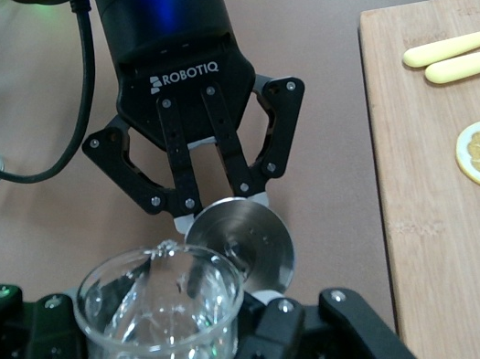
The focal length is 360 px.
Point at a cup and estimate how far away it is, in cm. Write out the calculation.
Location: (165, 300)
Edges: (76, 299), (242, 299)
Size in pixels = 242 - 76 = 166 px
True size: about 5.1 cm
Distance from the camera = focal length * true size / size in pixels = 360 * 5.1 / 166 = 11.1 cm
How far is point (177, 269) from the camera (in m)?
0.127
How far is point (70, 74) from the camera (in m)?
0.527
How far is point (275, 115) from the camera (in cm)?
20.1
